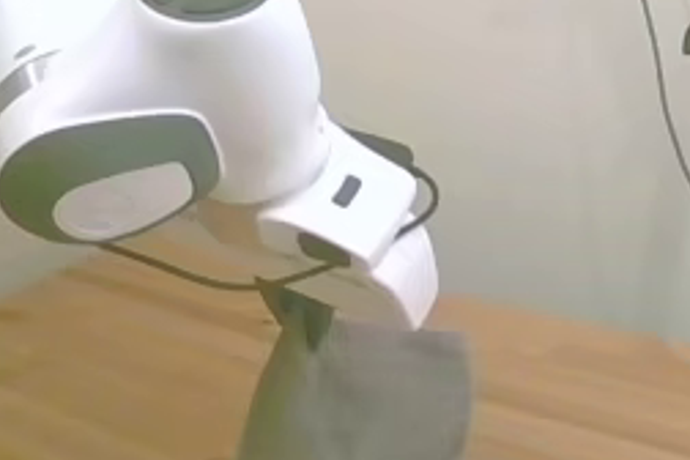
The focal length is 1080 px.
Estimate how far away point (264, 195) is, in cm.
58.2
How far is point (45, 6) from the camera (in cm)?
56.8
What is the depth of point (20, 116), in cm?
52.0
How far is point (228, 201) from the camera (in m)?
0.588
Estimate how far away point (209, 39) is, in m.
0.503
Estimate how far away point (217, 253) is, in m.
0.703
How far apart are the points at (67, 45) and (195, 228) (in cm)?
19.0
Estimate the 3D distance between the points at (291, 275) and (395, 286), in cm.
8.8
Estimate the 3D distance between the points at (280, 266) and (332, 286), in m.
0.037
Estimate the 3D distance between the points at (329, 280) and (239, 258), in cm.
7.0
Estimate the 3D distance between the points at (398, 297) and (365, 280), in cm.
2.7
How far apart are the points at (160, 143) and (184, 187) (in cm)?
3.3
